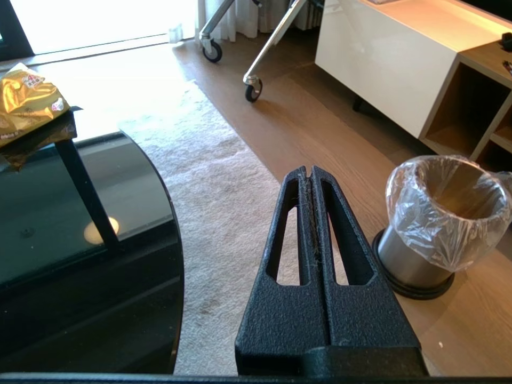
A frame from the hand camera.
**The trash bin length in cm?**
Estimated 36.3 centimetres.

